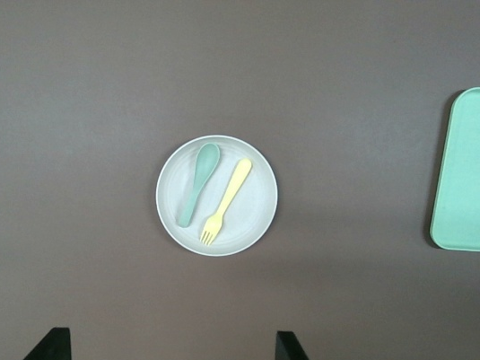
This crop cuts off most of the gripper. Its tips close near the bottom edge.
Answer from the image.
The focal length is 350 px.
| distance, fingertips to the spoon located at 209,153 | 44.2 centimetres |
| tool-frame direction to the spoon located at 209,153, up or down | up |
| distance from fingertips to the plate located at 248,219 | 44.9 centimetres |
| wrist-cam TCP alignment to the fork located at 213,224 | right by 4.0 centimetres, then up by 1.5 centimetres |
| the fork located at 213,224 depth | 59.1 centimetres |
